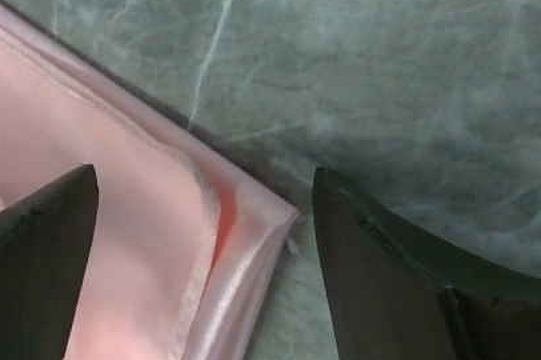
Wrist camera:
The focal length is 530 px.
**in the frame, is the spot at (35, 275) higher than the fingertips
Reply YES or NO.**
NO.

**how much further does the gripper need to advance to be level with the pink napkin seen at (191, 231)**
The pink napkin seen at (191, 231): 0.008 m.

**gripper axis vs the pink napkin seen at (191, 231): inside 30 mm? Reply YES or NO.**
NO

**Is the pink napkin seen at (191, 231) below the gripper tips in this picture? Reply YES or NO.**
YES.

